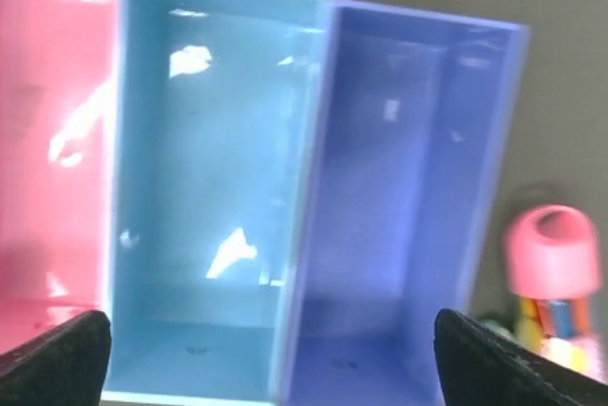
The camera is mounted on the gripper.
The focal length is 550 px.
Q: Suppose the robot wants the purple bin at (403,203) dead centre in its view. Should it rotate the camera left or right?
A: right
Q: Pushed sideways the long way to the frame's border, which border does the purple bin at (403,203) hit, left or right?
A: left
